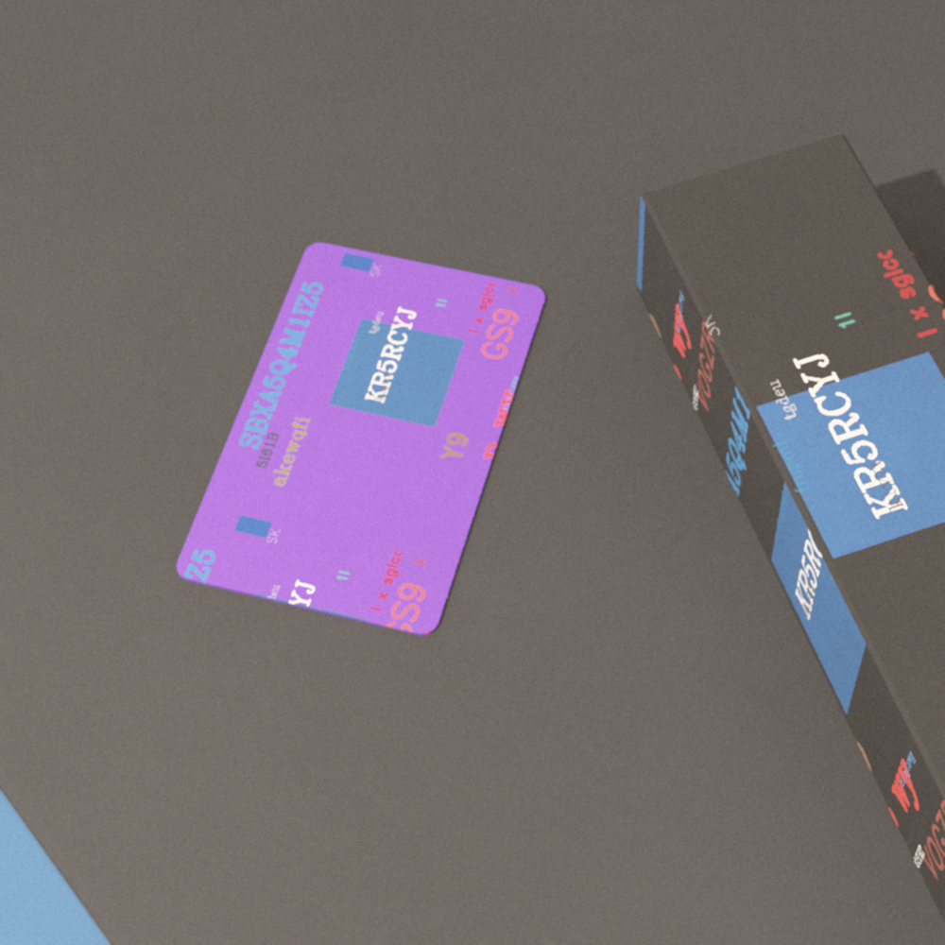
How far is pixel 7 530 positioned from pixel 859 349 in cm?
17.2

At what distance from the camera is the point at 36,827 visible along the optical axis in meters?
0.368

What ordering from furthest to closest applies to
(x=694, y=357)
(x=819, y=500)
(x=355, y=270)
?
(x=355, y=270) > (x=694, y=357) > (x=819, y=500)

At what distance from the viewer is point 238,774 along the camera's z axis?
0.370 m

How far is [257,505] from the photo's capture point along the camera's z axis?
0.400 m

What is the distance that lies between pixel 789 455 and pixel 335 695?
9.7 cm

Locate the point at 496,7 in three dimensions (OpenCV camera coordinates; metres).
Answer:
(0.006, -0.110, 0.469)

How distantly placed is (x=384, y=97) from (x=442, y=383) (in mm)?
81

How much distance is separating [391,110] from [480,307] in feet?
0.199

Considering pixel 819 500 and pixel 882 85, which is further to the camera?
pixel 882 85

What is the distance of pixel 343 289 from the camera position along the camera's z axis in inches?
16.81

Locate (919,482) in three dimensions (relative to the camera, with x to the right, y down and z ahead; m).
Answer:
(0.081, 0.002, 0.358)

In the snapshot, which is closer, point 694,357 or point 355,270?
point 694,357

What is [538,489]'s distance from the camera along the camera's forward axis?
0.399 meters

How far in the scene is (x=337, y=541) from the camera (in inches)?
15.52

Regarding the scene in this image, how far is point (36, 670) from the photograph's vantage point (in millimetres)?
384

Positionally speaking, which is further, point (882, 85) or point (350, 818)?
point (882, 85)

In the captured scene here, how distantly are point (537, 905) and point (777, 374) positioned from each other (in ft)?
0.352

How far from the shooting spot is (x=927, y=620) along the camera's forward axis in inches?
13.53

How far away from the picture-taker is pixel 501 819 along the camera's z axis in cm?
36.3

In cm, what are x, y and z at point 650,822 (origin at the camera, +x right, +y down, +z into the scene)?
(3.2, 6.4, 36.1)

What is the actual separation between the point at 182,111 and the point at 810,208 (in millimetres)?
152

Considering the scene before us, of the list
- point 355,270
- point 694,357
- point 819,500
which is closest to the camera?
point 819,500
